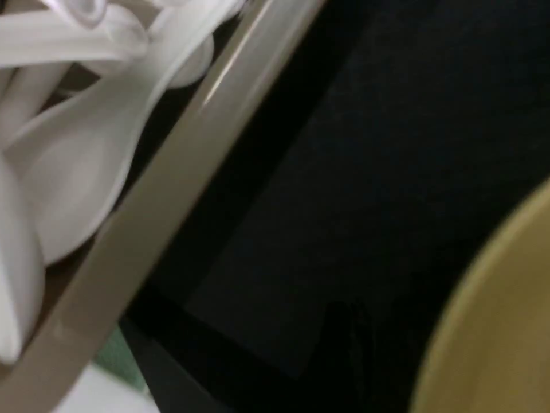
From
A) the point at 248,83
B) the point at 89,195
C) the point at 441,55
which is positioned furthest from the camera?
the point at 441,55

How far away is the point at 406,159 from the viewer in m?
0.215

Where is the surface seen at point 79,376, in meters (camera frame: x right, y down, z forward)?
(-0.047, 0.041, 0.128)

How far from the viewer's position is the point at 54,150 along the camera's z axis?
0.542 ft

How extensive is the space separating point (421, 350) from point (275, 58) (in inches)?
6.02

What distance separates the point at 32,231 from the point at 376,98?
137 mm

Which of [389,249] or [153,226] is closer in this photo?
[153,226]

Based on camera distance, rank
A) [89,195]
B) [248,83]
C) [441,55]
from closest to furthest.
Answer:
1. [248,83]
2. [89,195]
3. [441,55]

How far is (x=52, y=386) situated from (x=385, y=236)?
0.451 ft

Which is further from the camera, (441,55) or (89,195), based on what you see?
(441,55)

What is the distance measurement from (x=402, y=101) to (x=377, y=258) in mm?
66

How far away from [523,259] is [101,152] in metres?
0.132

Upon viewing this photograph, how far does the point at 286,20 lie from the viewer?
121 mm

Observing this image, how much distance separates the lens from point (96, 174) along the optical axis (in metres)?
0.160

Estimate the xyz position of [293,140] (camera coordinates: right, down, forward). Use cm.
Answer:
(0.8, -2.7, 21.4)

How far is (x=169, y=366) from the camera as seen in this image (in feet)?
0.659

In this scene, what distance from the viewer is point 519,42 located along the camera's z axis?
21.1 centimetres

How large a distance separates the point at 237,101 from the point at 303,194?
98 mm

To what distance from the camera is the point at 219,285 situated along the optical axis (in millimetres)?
219

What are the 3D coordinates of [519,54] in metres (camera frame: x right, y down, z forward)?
(0.101, -0.063, 0.211)

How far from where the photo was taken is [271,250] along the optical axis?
21.8 cm

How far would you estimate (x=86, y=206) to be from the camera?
15.9 centimetres
